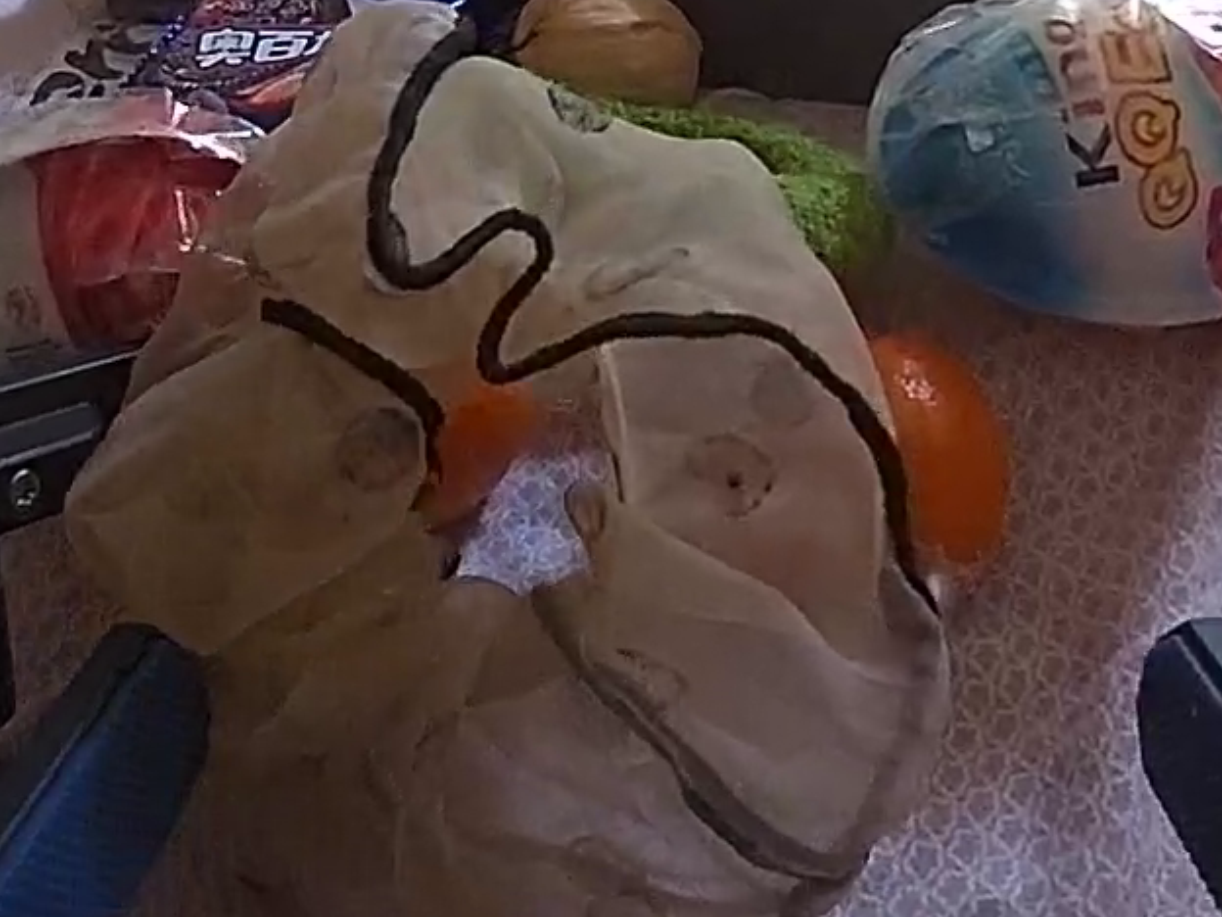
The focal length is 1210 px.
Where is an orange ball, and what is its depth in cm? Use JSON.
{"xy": [956, 459], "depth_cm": 14.4}
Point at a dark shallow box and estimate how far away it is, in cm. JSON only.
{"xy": [803, 6], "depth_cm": 21.9}
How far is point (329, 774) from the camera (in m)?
0.114
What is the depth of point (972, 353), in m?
0.181
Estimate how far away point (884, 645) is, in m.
0.107
